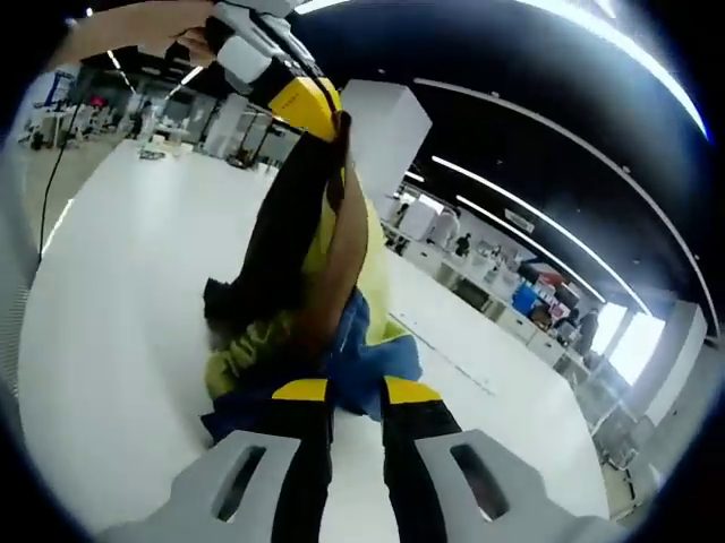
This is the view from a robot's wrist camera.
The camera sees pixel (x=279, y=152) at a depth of 17.6 ft.
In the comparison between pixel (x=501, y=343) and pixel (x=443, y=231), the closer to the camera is pixel (x=501, y=343).
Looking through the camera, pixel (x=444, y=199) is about 19.8 ft away.
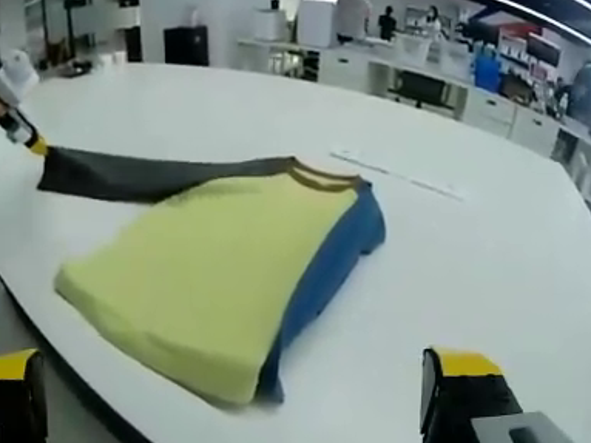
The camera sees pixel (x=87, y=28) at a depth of 15.1 ft.
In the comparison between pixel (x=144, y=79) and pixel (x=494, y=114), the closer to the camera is pixel (x=144, y=79).
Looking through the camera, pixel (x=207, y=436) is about 0.7 ft away.
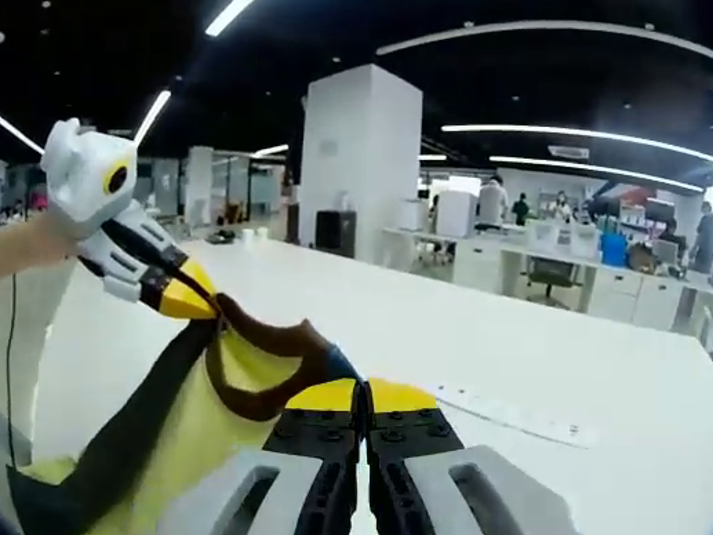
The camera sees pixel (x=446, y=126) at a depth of 15.3 ft.
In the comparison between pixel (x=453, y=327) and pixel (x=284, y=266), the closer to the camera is pixel (x=453, y=327).
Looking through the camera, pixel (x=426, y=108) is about 13.1 ft away.
